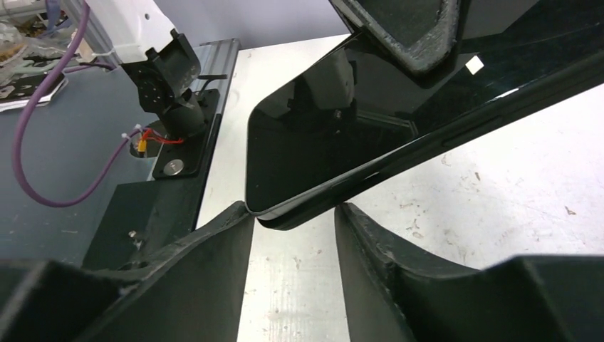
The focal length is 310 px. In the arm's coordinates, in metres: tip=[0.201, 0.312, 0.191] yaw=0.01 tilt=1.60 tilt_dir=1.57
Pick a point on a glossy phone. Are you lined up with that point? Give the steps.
Glossy phone: at (320, 142)
Going straight down, the gripper lands at: (293, 208)
Offset right in the image ≈ 0.017 m
Offset up in the image ≈ 0.005 m
Image right, in the arm's axes = (cos(yaw), sin(yaw)) = (cos(0.01), sin(0.01)) = (1.000, 0.010)
Image up, in the arm's axes = (-sin(yaw), cos(yaw)) = (-0.010, 1.000)
Move = offset right × image right + offset up × image up = 0.017 × (1.000, 0.010) + 0.005 × (-0.010, 1.000) = (0.017, 0.005) m
Goal = tip + move = (0.201, 0.312) + (0.017, 0.005) = (0.218, 0.317) m
Length of the move = √(0.017² + 0.005²) = 0.018 m
Lined up (within 0.02 m)? 0.018 < 0.02, so yes
